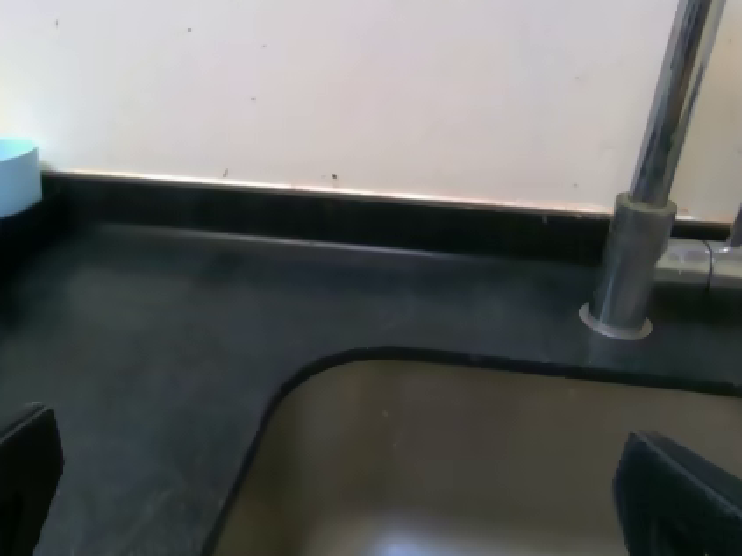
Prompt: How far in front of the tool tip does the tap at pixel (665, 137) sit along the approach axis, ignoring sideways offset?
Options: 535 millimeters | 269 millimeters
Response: 269 millimeters

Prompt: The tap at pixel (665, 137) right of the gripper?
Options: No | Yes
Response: Yes

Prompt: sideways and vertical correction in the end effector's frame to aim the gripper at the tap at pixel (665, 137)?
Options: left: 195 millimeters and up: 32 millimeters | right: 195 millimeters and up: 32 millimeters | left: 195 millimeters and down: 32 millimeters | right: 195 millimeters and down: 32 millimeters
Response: right: 195 millimeters and down: 32 millimeters

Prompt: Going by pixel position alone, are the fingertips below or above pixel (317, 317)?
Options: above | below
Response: below

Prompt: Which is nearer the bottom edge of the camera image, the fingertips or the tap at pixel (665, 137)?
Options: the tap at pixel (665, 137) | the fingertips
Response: the fingertips

